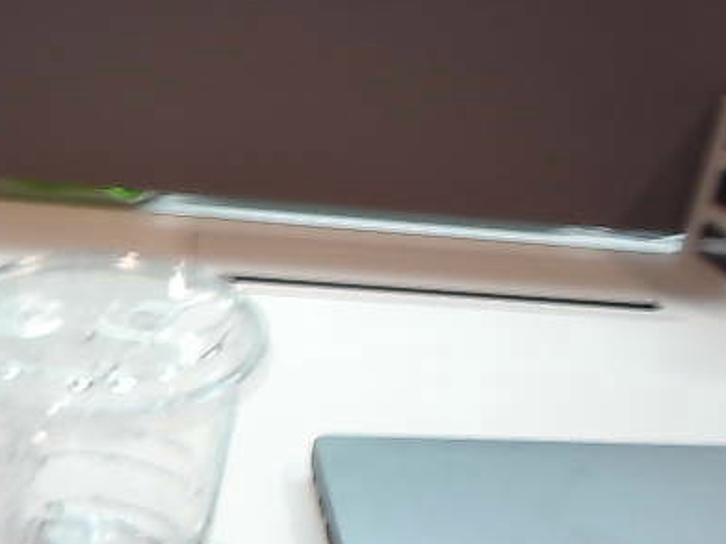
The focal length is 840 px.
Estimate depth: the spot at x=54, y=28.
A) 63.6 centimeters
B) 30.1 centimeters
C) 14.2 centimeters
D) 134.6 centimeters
A) 63.6 centimeters
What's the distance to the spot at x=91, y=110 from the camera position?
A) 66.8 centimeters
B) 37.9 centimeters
A) 66.8 centimeters
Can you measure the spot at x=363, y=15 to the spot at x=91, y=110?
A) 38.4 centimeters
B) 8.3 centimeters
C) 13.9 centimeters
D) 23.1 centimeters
D) 23.1 centimeters
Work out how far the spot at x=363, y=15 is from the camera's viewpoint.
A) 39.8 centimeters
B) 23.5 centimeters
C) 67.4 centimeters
C) 67.4 centimeters
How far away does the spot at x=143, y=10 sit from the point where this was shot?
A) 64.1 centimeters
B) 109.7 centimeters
A) 64.1 centimeters
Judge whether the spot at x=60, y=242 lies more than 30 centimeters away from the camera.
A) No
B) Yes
B) Yes
